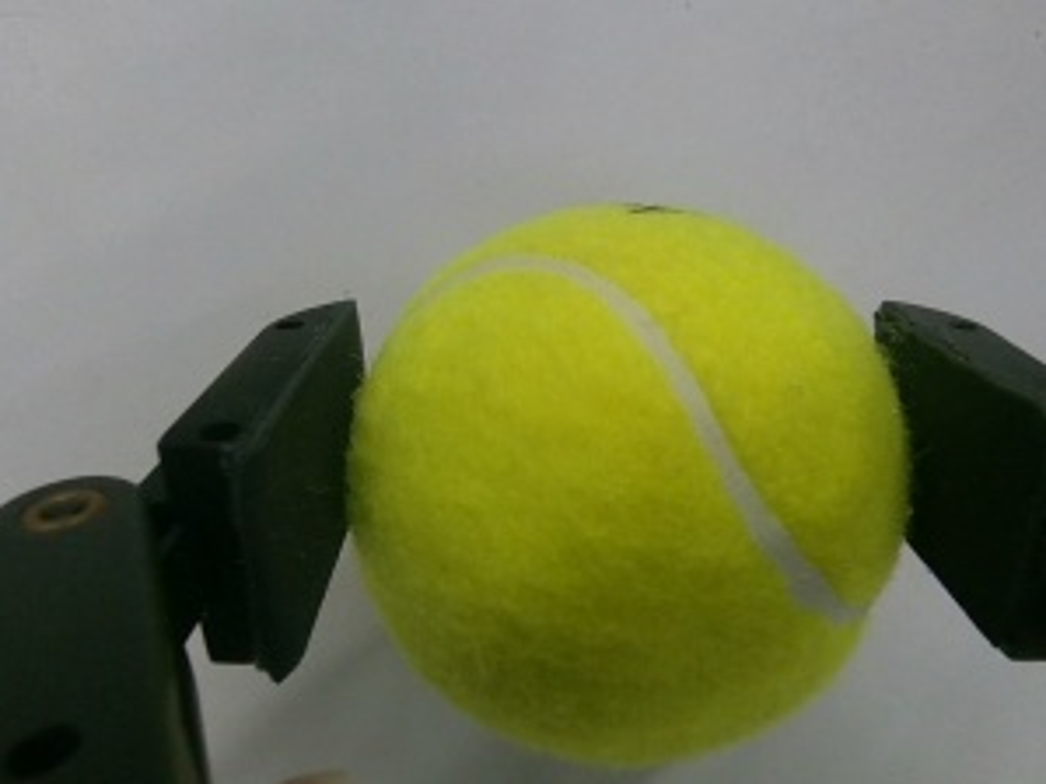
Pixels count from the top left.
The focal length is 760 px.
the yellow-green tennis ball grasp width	6.8 centimeters
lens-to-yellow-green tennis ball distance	7.7 centimeters
